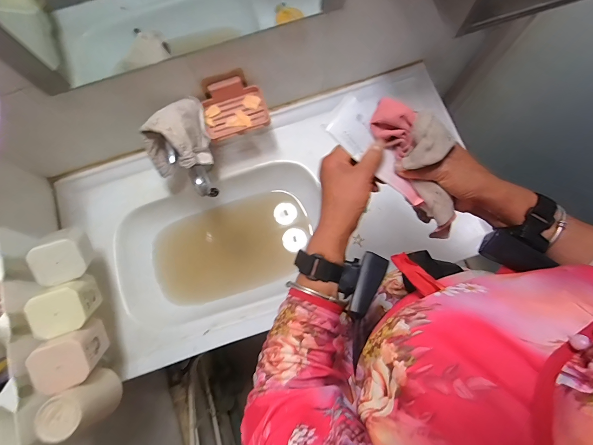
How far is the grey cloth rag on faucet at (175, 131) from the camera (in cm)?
56.1
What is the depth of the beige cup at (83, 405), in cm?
44.4
